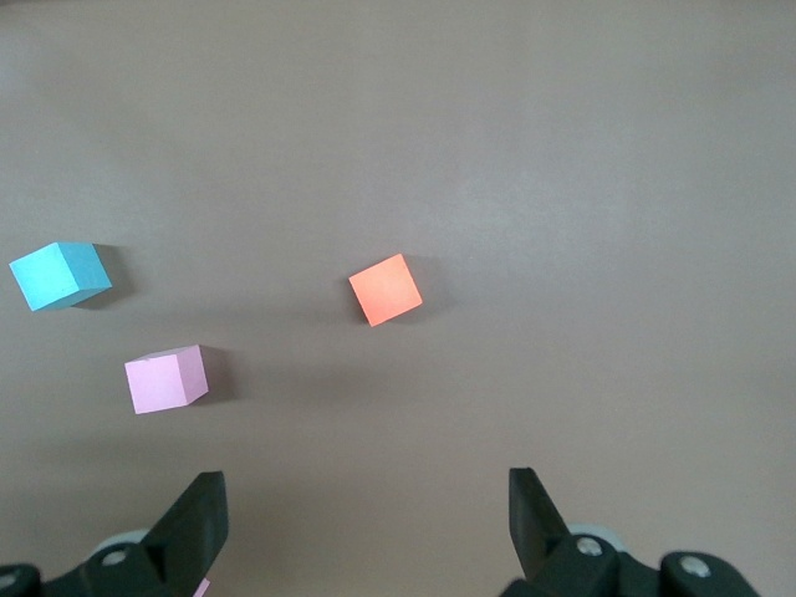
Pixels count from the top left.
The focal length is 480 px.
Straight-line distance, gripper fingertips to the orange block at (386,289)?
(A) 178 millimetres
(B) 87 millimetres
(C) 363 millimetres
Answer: (C) 363 millimetres
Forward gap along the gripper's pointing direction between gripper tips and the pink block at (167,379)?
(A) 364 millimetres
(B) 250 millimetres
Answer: (A) 364 millimetres
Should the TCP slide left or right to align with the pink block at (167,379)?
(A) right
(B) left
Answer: (B) left
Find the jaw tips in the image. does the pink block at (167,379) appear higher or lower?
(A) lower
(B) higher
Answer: (B) higher
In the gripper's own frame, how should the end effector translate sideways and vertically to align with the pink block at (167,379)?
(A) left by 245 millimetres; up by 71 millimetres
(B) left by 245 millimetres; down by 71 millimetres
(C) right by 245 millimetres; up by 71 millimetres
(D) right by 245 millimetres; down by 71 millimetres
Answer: (B) left by 245 millimetres; down by 71 millimetres
